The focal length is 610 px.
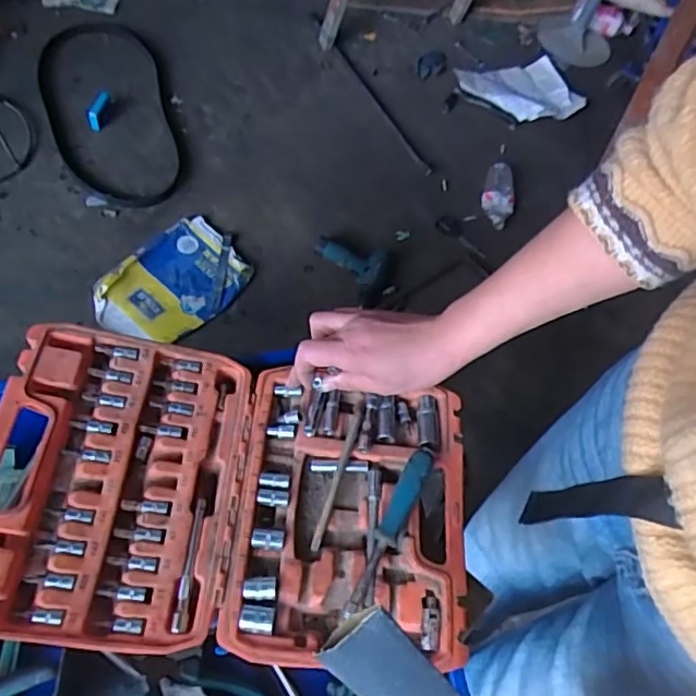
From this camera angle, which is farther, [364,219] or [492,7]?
[492,7]

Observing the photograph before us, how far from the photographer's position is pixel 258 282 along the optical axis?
1.377 meters

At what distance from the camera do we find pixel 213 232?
1380 millimetres

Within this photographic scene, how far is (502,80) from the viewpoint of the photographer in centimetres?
185.2

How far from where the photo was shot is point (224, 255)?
1370 mm

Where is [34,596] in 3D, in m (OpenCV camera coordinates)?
(-0.220, 0.174, 0.428)

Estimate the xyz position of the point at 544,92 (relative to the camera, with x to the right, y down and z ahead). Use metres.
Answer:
(0.602, -0.782, 1.866)

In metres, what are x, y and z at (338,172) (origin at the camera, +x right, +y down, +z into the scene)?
(-0.024, -0.450, 1.569)

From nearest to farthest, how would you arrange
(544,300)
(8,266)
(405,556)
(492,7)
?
1. (544,300)
2. (405,556)
3. (8,266)
4. (492,7)

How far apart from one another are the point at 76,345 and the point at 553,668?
0.531m

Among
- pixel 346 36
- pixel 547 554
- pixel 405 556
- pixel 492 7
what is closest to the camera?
pixel 405 556

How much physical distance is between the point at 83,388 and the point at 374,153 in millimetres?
1284

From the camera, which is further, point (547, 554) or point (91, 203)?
point (91, 203)

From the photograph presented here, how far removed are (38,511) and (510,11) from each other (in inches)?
83.49

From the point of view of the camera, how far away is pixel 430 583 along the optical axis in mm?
490

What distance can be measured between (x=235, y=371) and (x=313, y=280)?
3.037 feet

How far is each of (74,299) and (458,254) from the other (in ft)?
2.959

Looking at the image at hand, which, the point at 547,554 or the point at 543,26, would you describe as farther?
the point at 543,26

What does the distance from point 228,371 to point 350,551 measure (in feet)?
0.624

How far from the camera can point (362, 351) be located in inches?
19.14

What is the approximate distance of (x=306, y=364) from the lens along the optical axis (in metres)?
0.499

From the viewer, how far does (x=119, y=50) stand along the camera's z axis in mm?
1500

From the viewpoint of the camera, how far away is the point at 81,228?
1329 millimetres
